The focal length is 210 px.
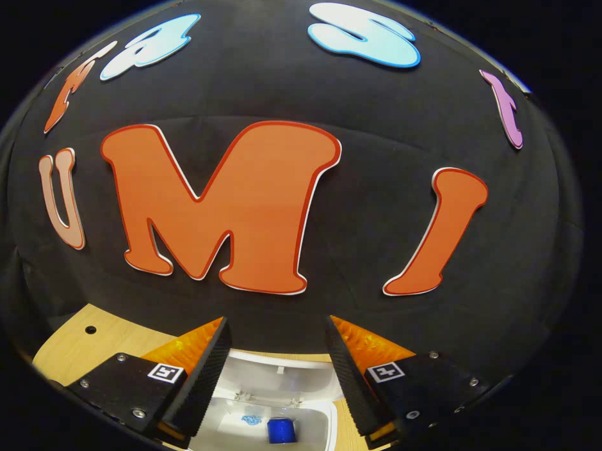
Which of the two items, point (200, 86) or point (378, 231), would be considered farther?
point (378, 231)

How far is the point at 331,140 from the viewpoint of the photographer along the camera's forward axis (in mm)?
223

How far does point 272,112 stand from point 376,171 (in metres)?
0.152

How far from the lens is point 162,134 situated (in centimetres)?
19.8

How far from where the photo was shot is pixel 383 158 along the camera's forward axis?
239 millimetres

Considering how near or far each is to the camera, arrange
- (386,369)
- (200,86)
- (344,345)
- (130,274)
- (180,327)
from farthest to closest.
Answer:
1. (180,327)
2. (130,274)
3. (200,86)
4. (344,345)
5. (386,369)

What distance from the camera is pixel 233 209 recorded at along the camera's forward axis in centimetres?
25.3

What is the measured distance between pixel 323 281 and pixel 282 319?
0.134 meters

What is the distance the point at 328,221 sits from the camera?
0.275 metres

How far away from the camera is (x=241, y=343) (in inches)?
15.87

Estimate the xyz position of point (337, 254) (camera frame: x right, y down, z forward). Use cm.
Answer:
(5.6, 5.0, 30.3)

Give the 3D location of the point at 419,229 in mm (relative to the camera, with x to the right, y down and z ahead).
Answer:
(193, 6, 294)

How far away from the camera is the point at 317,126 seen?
0.215 m

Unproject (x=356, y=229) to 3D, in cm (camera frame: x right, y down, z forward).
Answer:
(7.9, 0.7, 28.5)

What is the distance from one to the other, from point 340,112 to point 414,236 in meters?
0.235

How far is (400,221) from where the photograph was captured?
0.284 metres

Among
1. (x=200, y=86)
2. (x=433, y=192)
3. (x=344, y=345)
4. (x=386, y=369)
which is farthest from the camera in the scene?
(x=433, y=192)

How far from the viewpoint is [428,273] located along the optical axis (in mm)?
343

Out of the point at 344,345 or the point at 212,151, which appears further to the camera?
the point at 212,151

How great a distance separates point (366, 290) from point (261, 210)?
247 mm

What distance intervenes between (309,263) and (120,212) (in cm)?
32.8

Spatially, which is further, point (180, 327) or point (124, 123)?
point (180, 327)

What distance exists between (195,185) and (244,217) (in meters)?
0.083
